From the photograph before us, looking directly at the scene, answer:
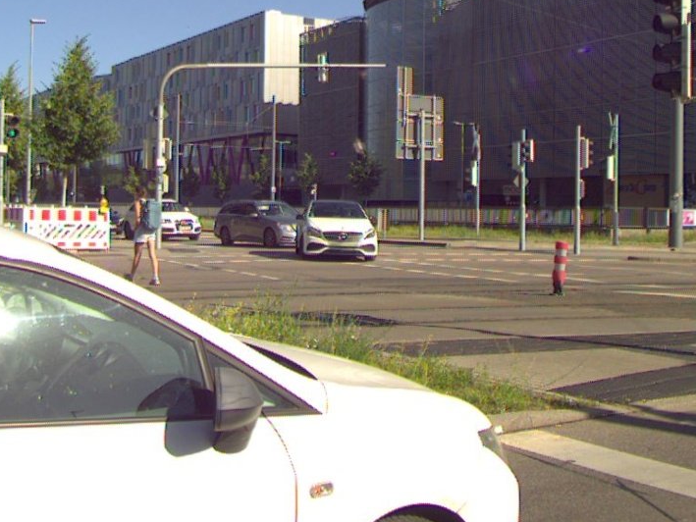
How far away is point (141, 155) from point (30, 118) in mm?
9110

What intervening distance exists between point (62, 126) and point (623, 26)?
57.9 meters

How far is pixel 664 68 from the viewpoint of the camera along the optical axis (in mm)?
9272

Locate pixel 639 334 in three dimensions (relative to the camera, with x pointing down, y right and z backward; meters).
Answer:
(0.69, 2.91, -10.24)

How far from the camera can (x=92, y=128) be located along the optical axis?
3447 centimetres

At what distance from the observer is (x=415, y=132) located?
34.7 metres

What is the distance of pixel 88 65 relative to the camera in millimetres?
35474

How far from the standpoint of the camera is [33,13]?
3872 cm

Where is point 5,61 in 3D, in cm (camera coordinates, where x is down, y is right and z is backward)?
(-892, -1598, -4314)

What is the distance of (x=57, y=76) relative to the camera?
34.4 metres

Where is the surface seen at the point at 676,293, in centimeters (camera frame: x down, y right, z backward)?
(43, 486, -1511)

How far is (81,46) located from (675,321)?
28851 millimetres

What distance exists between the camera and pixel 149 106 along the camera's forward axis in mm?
27264

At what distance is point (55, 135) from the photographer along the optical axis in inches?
1391

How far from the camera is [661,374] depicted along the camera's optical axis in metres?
8.17

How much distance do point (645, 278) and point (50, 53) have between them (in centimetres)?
2511
